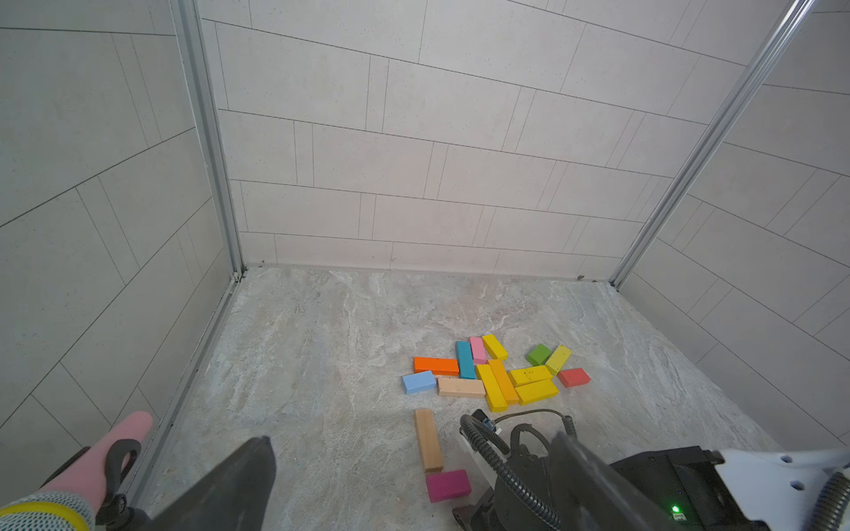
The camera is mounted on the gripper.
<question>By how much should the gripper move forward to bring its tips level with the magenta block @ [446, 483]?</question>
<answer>around 18.7 cm</answer>
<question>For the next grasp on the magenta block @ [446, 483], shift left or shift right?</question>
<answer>right</answer>
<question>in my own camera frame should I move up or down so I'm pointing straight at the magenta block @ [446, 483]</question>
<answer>down</answer>
